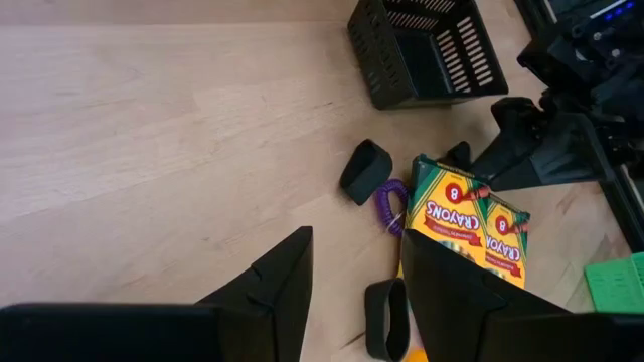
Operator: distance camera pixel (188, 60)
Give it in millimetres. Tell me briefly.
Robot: It's roughly 211 mm from the lens.
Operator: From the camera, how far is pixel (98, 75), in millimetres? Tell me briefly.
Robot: Roughly 179 mm from the viewpoint.
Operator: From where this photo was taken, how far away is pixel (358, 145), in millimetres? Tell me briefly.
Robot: Around 280 mm.
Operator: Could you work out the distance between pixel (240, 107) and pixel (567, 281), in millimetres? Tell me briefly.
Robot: Best guess: 472 mm.
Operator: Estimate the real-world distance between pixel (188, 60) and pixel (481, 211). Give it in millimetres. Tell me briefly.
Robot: It comes to 266 mm.
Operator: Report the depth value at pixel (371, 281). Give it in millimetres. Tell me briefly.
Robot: The camera is 248 mm from pixel (371, 281).
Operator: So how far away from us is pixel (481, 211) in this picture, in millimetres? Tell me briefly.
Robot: About 293 mm.
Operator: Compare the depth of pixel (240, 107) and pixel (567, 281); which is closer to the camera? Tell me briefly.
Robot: Pixel (240, 107) is closer.
